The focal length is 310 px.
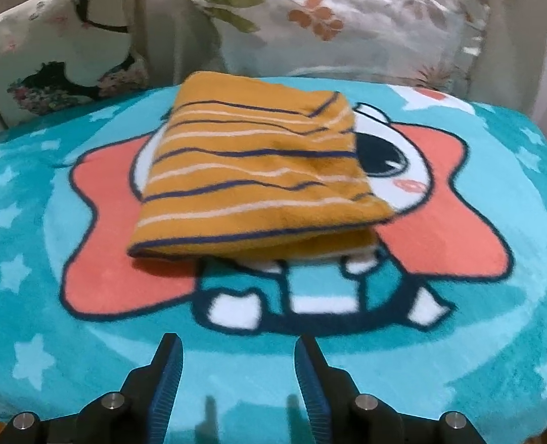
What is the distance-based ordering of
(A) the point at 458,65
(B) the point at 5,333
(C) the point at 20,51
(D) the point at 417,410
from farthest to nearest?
(A) the point at 458,65
(C) the point at 20,51
(B) the point at 5,333
(D) the point at 417,410

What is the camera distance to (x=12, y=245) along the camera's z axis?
0.272 metres

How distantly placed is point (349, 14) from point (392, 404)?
0.485 meters

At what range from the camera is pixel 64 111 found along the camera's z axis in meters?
0.464

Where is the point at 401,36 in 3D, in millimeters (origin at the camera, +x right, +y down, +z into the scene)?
(210, -300, 403)

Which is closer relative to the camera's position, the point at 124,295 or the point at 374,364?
the point at 374,364

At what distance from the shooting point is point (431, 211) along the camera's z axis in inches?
11.47

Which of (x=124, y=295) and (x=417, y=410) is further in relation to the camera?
(x=124, y=295)

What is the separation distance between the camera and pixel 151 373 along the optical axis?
85mm

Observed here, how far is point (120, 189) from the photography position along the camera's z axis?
0.318 metres

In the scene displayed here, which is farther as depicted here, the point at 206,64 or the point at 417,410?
the point at 206,64

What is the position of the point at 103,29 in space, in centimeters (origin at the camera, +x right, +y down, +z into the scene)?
(-24.2, -30.6, 35.5)

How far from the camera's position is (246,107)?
12.05 inches

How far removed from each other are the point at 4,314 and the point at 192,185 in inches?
9.26

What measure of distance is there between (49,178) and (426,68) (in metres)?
0.619

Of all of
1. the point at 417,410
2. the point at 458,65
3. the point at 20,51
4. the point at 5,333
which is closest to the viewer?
the point at 417,410

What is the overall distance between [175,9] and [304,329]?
0.517 metres

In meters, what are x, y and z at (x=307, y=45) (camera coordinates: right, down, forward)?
(0.060, -0.281, 0.437)

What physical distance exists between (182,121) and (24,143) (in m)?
0.399

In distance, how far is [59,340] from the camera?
0.659 feet

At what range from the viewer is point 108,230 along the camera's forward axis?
0.915 ft

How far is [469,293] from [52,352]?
362 mm

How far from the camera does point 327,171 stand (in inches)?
10.00
